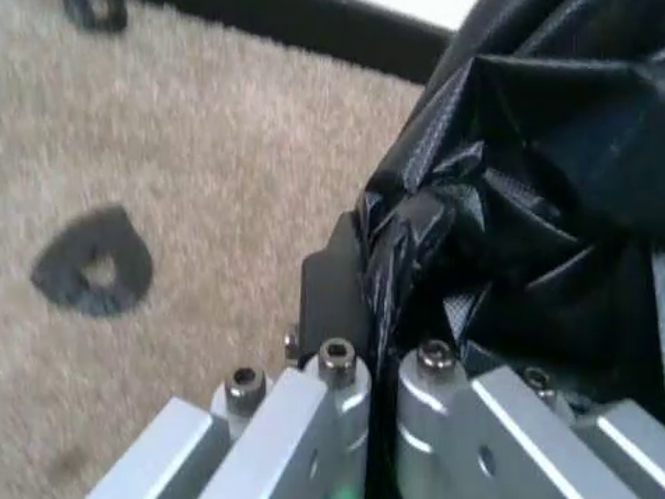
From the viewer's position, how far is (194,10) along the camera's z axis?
40.7 centimetres

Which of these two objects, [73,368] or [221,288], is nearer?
[73,368]

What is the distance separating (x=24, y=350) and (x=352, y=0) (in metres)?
0.343

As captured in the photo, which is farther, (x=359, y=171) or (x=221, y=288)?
(x=359, y=171)

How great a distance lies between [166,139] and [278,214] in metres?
0.096

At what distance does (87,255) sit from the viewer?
278 millimetres

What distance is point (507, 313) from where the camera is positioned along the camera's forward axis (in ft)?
0.402

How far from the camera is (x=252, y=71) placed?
1.339ft

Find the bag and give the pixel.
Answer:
(572, 168)

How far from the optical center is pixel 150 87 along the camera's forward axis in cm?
35.8

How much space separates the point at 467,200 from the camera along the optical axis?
11.9 cm

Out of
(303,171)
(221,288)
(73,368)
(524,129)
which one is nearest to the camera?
(524,129)

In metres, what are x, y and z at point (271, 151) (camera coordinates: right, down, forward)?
(-0.050, -0.061, 0.373)

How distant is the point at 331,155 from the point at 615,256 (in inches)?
11.80

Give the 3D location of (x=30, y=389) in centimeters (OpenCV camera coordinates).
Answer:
(-16.1, 5.6, 23.5)

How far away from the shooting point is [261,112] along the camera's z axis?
390 mm

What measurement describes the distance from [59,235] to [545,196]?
0.278 metres

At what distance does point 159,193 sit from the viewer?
31.8 centimetres
